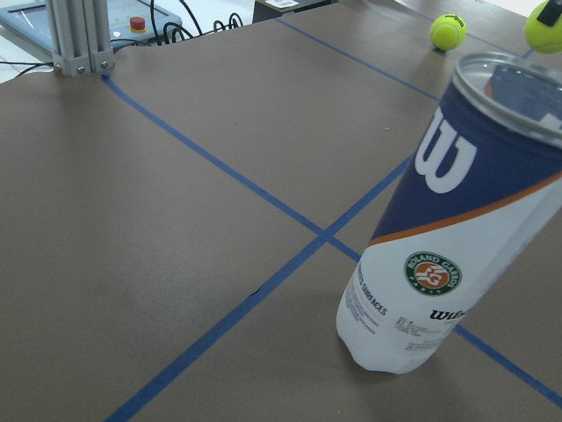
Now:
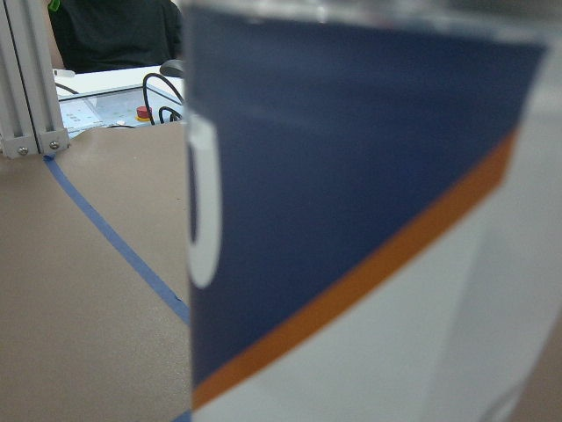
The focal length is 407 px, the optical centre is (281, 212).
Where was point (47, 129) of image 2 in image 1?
[98, 49]
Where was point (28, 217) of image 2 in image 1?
[119, 130]
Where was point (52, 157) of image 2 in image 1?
[107, 76]
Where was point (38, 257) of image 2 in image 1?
[147, 161]
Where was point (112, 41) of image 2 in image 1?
out of view
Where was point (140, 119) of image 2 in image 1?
[133, 30]
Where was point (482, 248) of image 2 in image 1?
hidden
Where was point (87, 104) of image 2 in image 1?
hidden
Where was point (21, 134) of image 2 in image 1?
[79, 54]
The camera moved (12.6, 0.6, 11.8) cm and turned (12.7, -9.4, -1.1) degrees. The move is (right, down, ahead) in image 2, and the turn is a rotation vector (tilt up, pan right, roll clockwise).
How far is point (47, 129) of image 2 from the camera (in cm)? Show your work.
In image 1: (98, 49)
Lens distortion: small
Without the rotation = (98, 49) rotated by (-12.7, 9.4, 1.1) degrees = (184, 150)
Parallax in x = 184 - 47 = 137 px
Pixels from centre = 184 - 281 = -97 px
Depth = (focal length * move right - pixels from centre * move ahead) / parallax = (407 * 12.6 - (-97) * 11.8) / 137 = (5128.2 - (-1144.6)) / 137 = 6272.8 / 137 = 45.8 cm
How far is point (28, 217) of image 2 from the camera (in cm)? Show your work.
In image 1: (119, 130)
Lens distortion: small
Without the rotation = (119, 130) rotated by (-12.7, 9.4, 1.1) degrees = (195, 221)
Parallax in x = 195 - 28 = 167 px
Pixels from centre = 195 - 281 = -86 px
Depth = (focal length * move right - pixels from centre * move ahead) / parallax = (407 * 12.6 - (-86) * 11.8) / 167 = (5128.2 - (-1014.8)) / 167 = 6143 / 167 = 36.8 cm
